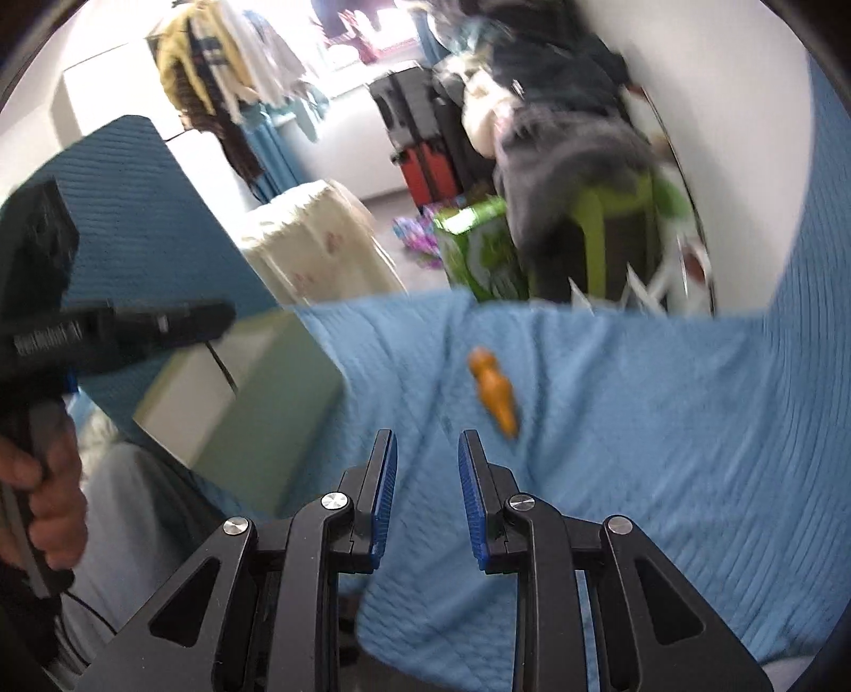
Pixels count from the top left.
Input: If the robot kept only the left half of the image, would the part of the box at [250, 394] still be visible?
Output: Yes
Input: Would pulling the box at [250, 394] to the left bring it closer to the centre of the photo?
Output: No
